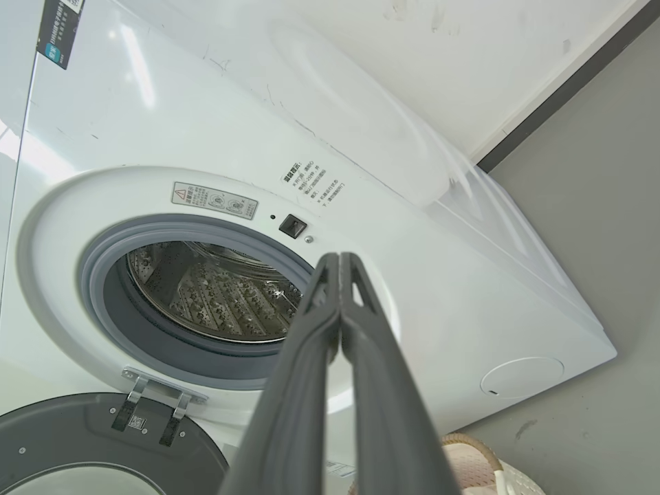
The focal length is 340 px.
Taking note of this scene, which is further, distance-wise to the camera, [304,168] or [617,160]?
[617,160]

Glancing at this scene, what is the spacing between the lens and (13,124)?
0.912 feet

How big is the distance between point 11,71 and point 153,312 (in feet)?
1.310

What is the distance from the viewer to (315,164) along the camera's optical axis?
0.931 feet

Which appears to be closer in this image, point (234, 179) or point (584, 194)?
point (234, 179)

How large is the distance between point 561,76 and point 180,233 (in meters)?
0.863

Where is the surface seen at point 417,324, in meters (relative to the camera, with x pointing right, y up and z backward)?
(0.105, -0.092, -0.404)

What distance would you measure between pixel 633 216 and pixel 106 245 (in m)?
0.760

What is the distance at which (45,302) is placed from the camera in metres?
0.447

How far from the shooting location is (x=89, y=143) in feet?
0.930

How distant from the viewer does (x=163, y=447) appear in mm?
522

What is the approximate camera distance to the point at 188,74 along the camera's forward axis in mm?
245

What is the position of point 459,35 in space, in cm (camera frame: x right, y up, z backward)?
(28.3, 46.5, -72.1)

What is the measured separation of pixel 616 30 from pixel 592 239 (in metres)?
0.477

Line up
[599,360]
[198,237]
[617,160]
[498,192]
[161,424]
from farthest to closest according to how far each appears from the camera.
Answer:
[498,192] > [617,160] > [161,424] > [599,360] > [198,237]

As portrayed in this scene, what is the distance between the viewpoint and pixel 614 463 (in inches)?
15.84

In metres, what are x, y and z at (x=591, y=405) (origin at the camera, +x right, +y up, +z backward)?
(0.364, -0.221, -0.454)

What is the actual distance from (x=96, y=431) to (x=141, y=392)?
0.246 ft

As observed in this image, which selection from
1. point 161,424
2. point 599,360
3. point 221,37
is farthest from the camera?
point 161,424

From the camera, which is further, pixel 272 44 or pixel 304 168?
pixel 272 44

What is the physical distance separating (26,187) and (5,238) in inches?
3.60

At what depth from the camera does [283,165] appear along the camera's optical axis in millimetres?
285

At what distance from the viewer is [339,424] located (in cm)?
58.1
